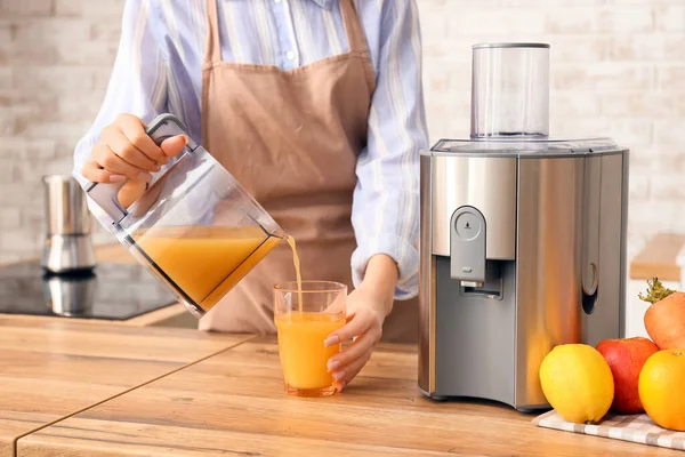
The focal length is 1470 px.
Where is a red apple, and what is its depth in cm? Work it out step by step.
Location: (627, 369)
Opposite edges: (626, 413), (627, 338)
Size in the image = sqrt((627 - 626)**2 + (413 - 338)**2) = 75 px
True size ~ 7.6 cm
Depth = focal length * true size / size in the image = 1470 * 7.6 / 75 = 149.0 cm
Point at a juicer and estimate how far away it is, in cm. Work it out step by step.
Location: (515, 239)
Opposite edges: (498, 400), (536, 43)
Size in the image = sqrt((536 - 498)**2 + (400 - 43)**2) = 359 px
True size ~ 37.9 cm
Depth = focal length * true size / size in the image = 1470 * 37.9 / 359 = 155.2 cm
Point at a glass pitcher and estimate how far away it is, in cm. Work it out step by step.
Location: (191, 224)
Opposite edges: (147, 133), (243, 277)
Size in the image = sqrt((243 - 147)**2 + (277 - 133)**2) = 173 px
True size ~ 19.0 cm
Depth = focal length * true size / size in the image = 1470 * 19.0 / 173 = 161.4 cm
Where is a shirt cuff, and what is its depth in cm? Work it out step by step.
Location: (396, 255)
Opposite edges: (357, 247), (418, 277)
Size in the image = sqrt((418 - 357)**2 + (277 - 247)**2) = 68 px
True size ~ 8.4 cm
Depth = focal length * true size / size in the image = 1470 * 8.4 / 68 = 181.6 cm
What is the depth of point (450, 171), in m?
1.56
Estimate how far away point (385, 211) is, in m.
1.87
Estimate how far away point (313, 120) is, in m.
2.00
